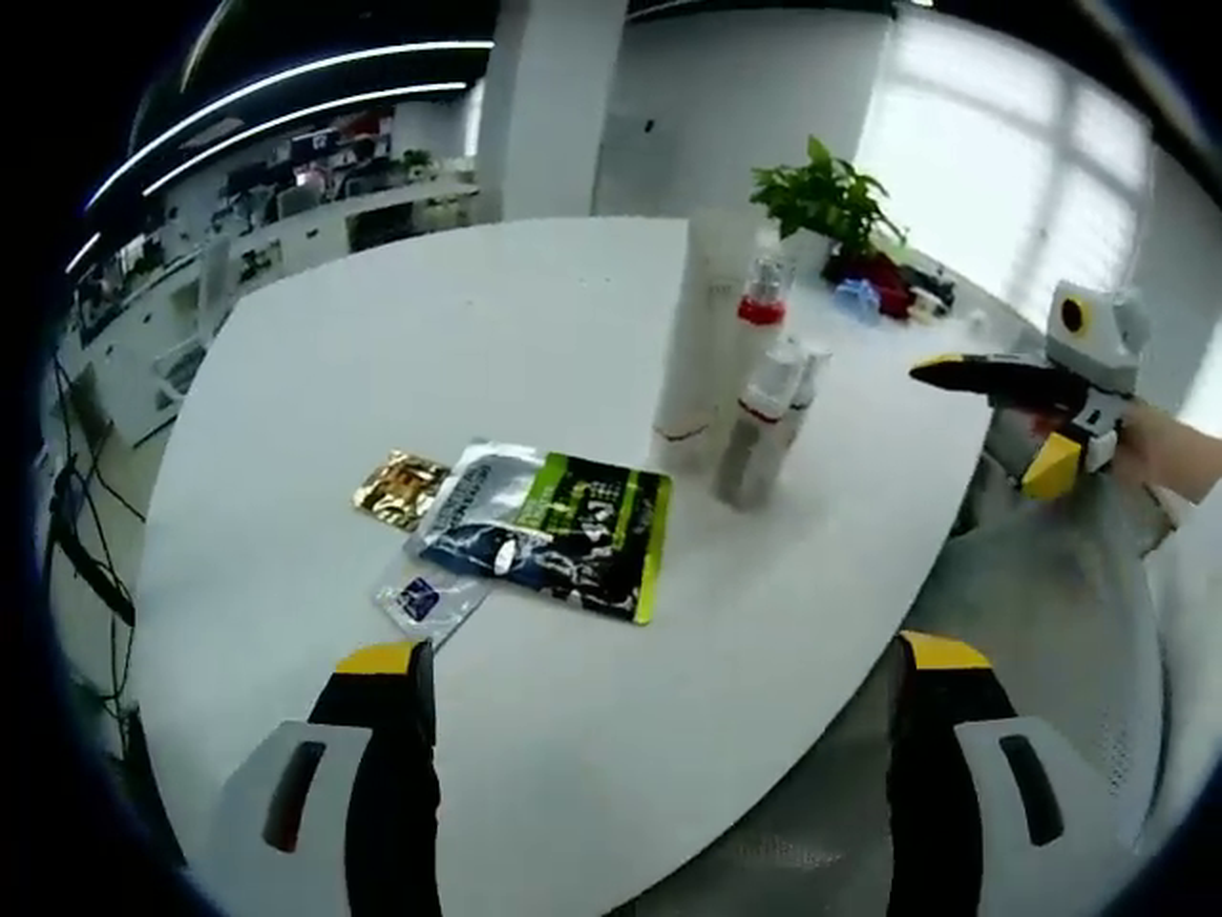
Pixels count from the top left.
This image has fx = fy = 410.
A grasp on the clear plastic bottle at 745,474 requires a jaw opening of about 3 cm.
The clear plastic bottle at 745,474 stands 12 cm high.
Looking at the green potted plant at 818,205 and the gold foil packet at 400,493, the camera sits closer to the gold foil packet.
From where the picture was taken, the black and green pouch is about 25 cm away.
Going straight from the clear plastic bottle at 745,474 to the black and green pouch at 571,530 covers 12 cm.
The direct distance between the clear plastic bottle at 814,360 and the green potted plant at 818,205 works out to 79 cm.
